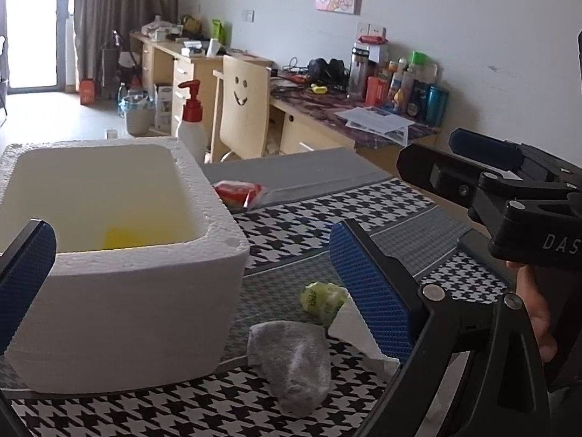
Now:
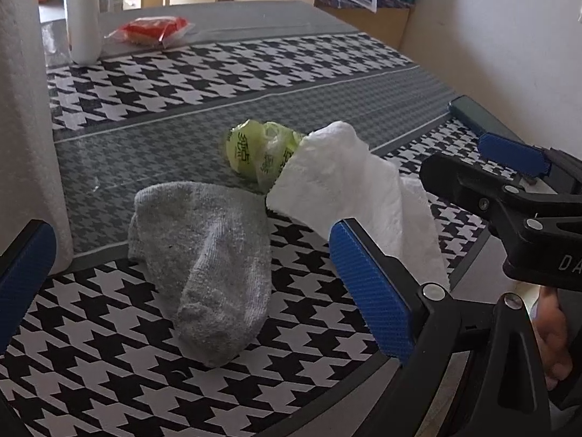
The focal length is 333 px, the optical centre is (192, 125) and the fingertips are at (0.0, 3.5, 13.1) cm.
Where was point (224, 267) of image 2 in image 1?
[306, 367]
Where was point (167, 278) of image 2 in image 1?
[274, 374]
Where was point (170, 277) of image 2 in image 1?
[276, 374]
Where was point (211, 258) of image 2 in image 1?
[300, 362]
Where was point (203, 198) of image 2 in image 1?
[292, 330]
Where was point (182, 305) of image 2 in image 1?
[289, 386]
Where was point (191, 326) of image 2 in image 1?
[295, 395]
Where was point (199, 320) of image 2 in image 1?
[299, 392]
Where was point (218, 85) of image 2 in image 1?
[289, 245]
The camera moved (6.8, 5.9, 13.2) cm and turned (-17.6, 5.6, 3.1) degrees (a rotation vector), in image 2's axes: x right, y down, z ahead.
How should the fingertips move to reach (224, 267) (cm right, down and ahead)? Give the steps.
In image 1: (306, 367)
Lens distortion: too large to triangulate
Depth by eye ~ 14.5 cm
Right of the camera ~ 1.5 cm
Down from the camera ~ 6.6 cm
From the fingertips = (right, down, depth) - fingertips = (1.5, 6.6, 14.5) - (0.0, 3.5, 13.1) = (1.5, 3.1, 1.4) cm
If I closed now, would that point be between the fingertips? no
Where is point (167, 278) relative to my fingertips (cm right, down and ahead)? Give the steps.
In image 1: (274, 374)
Lens distortion: too large to triangulate
Depth by eye ~ 15.2 cm
Right of the camera ~ -1.2 cm
Down from the camera ~ 7.5 cm
From the fingertips = (right, down, depth) - fingertips = (-1.2, 7.5, 15.2) - (0.0, 3.5, 13.1) = (-1.2, 4.0, 2.1) cm
If I closed now, would that point be between the fingertips? no
